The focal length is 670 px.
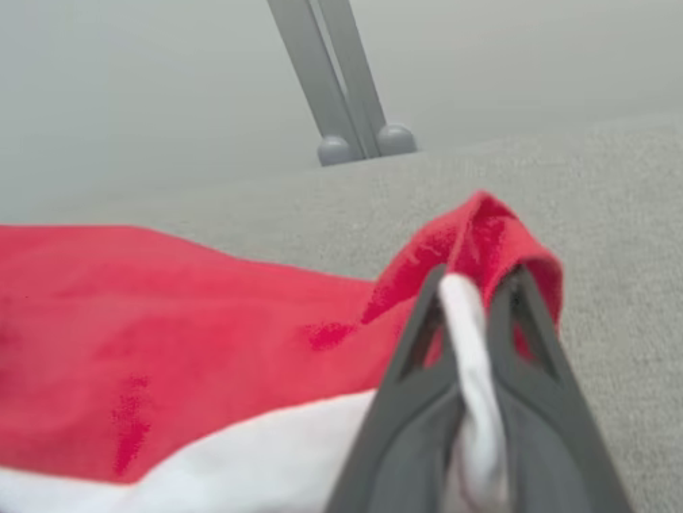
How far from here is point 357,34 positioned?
678mm

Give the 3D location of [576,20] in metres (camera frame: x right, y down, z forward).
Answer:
(0.230, -0.233, 0.622)

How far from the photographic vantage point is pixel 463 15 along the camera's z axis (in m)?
0.642

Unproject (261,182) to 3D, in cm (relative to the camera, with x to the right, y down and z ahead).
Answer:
(-5.1, -4.9, 45.0)

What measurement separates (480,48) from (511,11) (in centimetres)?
4.9

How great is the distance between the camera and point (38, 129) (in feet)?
2.710

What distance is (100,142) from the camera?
82.3 centimetres

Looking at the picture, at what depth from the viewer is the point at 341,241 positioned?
0.357 meters

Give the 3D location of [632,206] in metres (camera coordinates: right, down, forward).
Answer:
(0.141, -0.024, 0.307)

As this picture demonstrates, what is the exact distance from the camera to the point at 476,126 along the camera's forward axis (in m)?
0.717

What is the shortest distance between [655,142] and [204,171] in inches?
22.73

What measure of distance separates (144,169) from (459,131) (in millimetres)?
379

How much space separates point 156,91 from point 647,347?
2.122ft

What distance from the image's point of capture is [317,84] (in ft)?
2.368

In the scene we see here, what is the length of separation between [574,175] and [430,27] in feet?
1.194

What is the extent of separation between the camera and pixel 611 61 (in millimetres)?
640

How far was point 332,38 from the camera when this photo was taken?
27.01 inches

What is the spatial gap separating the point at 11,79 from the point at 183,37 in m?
0.214
